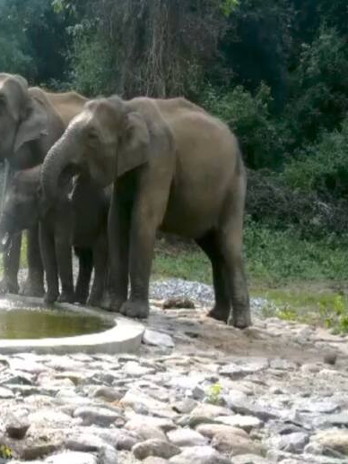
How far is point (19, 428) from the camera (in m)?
4.523
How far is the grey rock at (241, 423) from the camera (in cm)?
541.0
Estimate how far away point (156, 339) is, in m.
8.555
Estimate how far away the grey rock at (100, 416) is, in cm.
507.4
